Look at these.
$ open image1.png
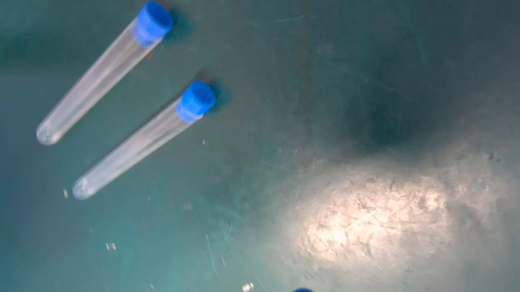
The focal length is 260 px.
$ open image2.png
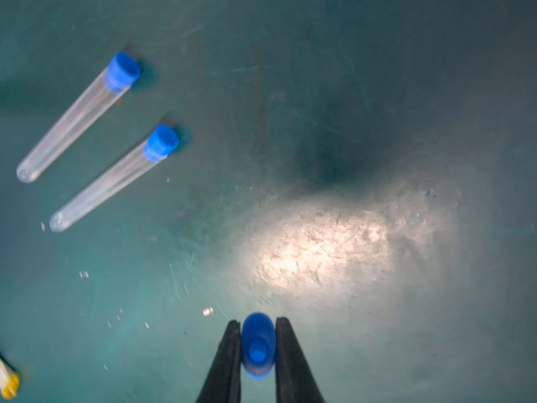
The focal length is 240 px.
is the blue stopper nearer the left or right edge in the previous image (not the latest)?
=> left
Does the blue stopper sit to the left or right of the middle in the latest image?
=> left
